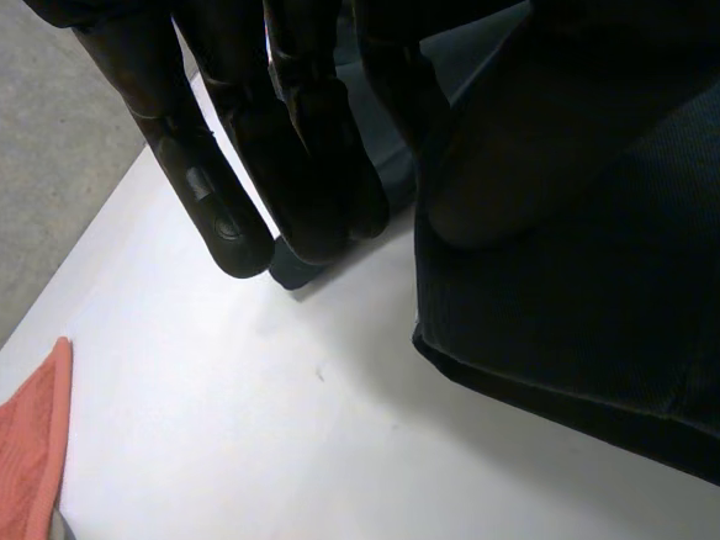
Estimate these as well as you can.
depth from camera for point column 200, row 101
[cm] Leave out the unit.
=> 55.9
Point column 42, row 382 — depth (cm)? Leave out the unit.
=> 40.3
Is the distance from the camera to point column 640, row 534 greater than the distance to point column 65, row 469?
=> No
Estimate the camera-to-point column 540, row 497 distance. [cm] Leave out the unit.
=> 13.7
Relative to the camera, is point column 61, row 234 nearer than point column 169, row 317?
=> No
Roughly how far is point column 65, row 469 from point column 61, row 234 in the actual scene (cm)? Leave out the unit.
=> 37.1
